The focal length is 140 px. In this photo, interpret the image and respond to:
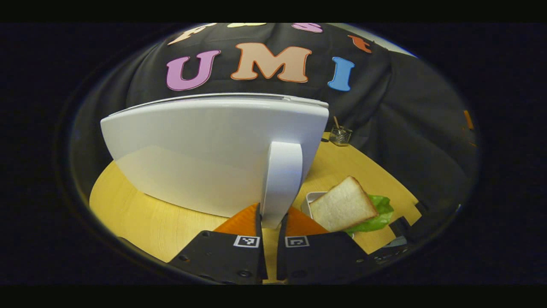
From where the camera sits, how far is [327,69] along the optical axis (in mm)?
504

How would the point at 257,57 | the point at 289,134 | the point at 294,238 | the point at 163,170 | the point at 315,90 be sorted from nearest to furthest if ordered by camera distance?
the point at 294,238 < the point at 289,134 < the point at 163,170 < the point at 257,57 < the point at 315,90

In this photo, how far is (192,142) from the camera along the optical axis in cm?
9.8

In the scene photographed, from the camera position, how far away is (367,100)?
552 millimetres

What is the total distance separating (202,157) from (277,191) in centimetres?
7.3

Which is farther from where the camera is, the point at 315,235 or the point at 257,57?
the point at 257,57

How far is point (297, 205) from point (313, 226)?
21.2cm

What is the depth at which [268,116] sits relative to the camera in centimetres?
8.4

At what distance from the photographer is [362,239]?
179mm

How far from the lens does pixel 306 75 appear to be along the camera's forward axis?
54.3 cm

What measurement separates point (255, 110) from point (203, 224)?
0.235 meters

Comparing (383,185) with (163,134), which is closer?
(163,134)

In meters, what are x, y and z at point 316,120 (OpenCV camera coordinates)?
(0.028, -0.026, 0.084)

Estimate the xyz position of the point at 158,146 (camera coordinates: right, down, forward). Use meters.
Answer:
(-0.116, -0.010, 0.102)

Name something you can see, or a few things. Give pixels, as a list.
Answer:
- small white dish (309, 200)

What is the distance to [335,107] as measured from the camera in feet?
2.166

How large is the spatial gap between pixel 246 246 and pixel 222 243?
0.015m

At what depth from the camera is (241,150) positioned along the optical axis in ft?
0.337
